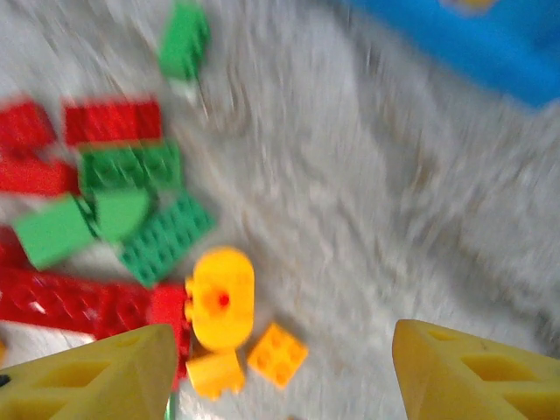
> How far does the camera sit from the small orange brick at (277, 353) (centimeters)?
Looks like 23.1 centimeters.
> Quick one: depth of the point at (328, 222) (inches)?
Looks like 10.4 inches.
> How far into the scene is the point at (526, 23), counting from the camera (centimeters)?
29.7 centimeters, roughly.
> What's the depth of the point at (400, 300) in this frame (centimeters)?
The camera is 26.5 centimeters from the point at (400, 300).
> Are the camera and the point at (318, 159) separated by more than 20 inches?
no
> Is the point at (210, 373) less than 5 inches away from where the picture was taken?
no
